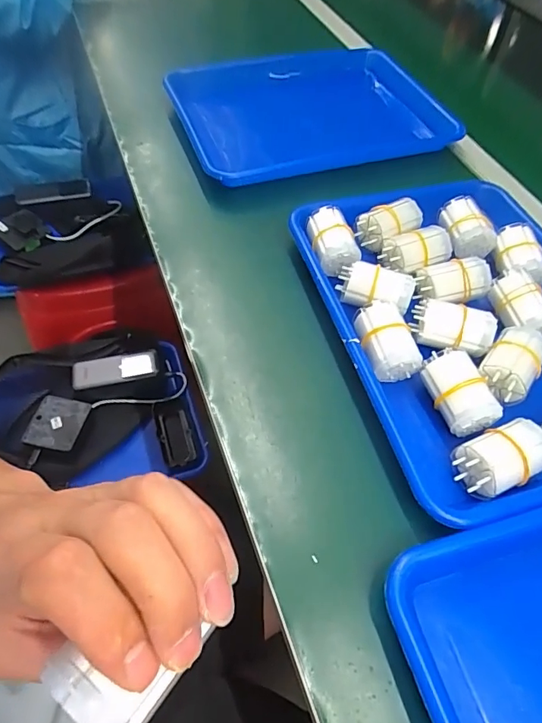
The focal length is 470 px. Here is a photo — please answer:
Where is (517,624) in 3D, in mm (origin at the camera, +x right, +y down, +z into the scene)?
(153, 163, 290)

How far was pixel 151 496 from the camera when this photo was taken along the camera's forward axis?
0.169m

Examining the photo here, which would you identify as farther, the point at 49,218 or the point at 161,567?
the point at 49,218

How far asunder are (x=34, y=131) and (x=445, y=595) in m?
1.067

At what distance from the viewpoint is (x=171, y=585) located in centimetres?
14.8

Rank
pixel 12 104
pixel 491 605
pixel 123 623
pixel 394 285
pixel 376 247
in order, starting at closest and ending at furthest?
pixel 123 623 → pixel 491 605 → pixel 394 285 → pixel 376 247 → pixel 12 104

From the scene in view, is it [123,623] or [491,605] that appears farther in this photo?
[491,605]

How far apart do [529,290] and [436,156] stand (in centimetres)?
28.1

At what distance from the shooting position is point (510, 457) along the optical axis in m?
0.313

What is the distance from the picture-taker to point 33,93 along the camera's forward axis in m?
0.878

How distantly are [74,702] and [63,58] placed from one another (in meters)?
1.014

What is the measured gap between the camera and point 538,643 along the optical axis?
0.945ft

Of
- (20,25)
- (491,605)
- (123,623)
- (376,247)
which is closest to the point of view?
(123,623)

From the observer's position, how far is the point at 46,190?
84.8 centimetres

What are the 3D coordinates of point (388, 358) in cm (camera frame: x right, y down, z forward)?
(8.9, -0.2, 35.7)

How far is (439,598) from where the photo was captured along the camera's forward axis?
288mm

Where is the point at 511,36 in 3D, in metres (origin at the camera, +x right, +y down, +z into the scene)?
(0.753, -1.021, 1.463)

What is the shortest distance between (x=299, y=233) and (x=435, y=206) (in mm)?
167

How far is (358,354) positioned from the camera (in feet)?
1.213

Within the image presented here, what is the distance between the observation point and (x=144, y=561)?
149 millimetres

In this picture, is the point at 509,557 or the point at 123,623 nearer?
the point at 123,623

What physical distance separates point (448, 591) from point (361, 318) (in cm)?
20.5

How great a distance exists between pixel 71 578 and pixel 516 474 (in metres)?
0.284
